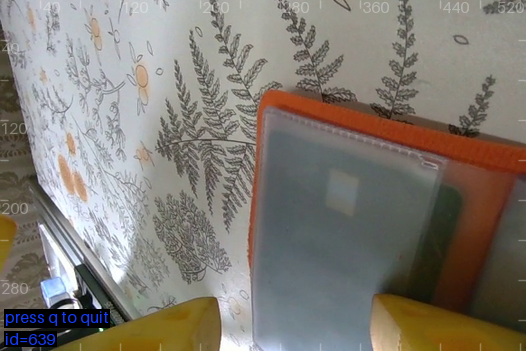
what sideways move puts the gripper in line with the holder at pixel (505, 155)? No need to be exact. Right 4cm.
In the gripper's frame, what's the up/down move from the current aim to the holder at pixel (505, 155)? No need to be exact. Up 5cm.
